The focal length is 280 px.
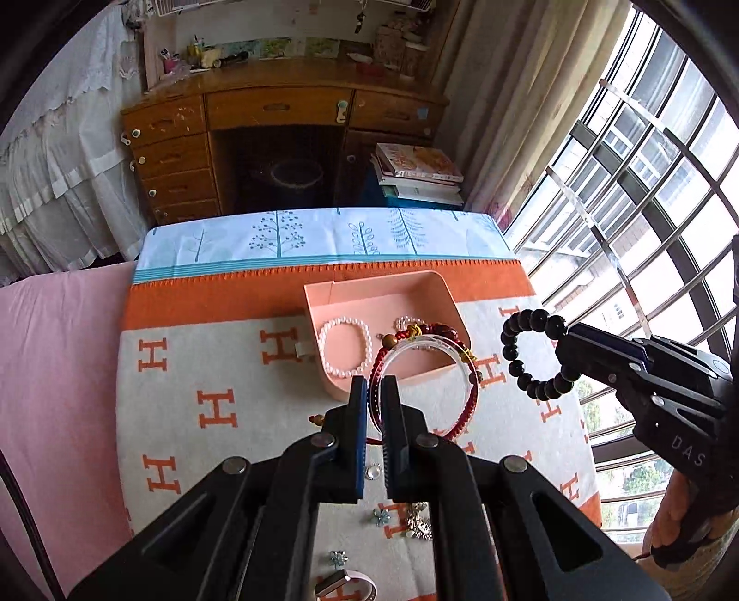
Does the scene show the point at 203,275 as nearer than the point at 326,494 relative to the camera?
No

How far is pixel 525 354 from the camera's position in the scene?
383 millimetres

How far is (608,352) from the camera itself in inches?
4.15

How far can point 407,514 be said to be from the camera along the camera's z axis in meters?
0.254

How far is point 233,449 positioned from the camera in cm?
25.5

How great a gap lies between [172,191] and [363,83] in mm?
839

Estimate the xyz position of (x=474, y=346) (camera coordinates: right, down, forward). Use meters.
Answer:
(0.148, 0.045, 0.373)

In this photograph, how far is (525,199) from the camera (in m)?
0.620

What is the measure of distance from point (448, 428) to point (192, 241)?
0.451 metres

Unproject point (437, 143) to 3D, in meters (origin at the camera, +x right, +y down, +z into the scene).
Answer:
(0.269, -0.657, 0.934)

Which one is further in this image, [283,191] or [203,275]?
[283,191]

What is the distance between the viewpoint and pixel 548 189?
756 mm

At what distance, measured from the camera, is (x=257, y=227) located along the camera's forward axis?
0.406m

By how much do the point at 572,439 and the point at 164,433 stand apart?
0.564m

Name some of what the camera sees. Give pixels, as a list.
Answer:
- red cord bracelet (469, 410)

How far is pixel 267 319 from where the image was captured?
0.337m

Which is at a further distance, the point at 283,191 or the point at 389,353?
the point at 283,191

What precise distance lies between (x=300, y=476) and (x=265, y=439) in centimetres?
24.7
